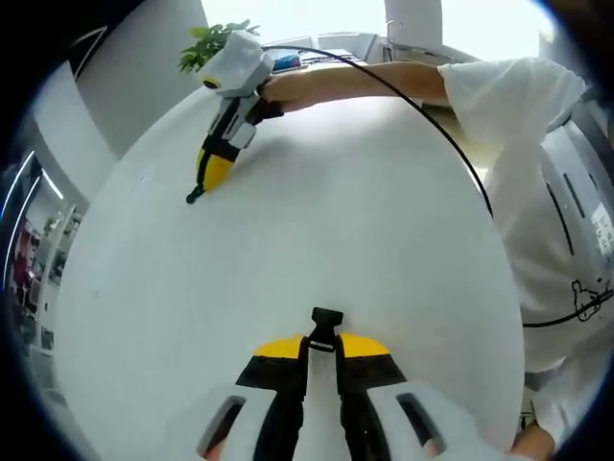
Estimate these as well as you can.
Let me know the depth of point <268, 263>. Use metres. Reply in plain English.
Maybe 0.17 metres.
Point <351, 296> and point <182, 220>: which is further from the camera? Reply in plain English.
Point <182, 220>, it's more distant.
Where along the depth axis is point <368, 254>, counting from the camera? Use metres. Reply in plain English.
0.16 metres from the camera.
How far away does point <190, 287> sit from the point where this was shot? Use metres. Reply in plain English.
Point <190, 287> sits about 0.17 metres away.
